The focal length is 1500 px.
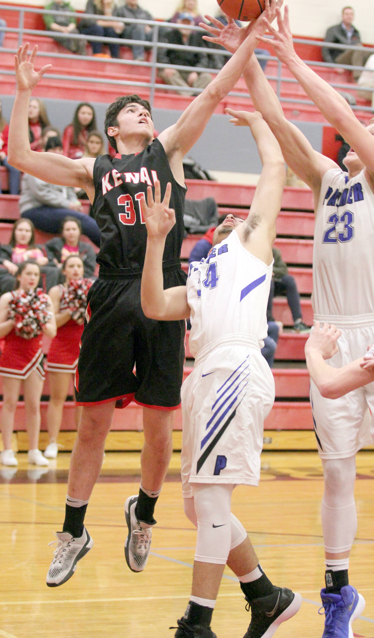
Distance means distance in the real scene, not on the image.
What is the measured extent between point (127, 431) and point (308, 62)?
27.7 ft

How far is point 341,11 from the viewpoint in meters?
29.7

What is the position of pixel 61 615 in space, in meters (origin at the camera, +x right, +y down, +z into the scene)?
(-0.58, 1.38, 6.97)

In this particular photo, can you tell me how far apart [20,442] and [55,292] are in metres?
1.66

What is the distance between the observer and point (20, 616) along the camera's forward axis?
685 cm

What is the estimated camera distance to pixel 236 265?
6012 mm

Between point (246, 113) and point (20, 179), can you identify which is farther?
point (20, 179)

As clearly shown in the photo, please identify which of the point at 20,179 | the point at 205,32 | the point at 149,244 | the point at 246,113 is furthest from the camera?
the point at 205,32

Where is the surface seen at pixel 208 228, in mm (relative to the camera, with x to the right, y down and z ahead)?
(281, -1184, 19578)

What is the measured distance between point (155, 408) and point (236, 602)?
3.68 ft

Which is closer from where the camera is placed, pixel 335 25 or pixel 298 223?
pixel 298 223

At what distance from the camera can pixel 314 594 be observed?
25.9 feet

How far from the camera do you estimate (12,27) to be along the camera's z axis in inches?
1029

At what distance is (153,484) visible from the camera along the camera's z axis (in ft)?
25.5

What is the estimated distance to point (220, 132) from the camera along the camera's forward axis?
2300cm

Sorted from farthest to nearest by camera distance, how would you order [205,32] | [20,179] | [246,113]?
1. [205,32]
2. [20,179]
3. [246,113]

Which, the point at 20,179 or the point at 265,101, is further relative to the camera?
the point at 20,179

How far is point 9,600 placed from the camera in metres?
7.28

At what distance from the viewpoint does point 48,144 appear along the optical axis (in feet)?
61.1

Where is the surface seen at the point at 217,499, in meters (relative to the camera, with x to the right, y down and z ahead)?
(0.12, 0.69, 5.68)

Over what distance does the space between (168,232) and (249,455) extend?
1002mm

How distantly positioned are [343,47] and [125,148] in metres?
17.7

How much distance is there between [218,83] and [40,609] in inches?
103
